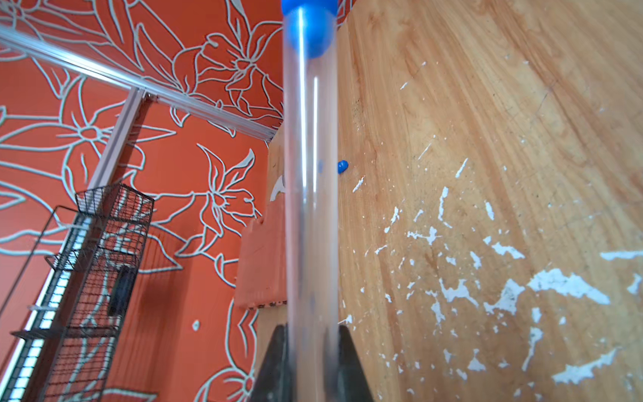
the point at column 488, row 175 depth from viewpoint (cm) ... 22.3
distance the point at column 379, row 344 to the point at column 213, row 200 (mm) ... 604
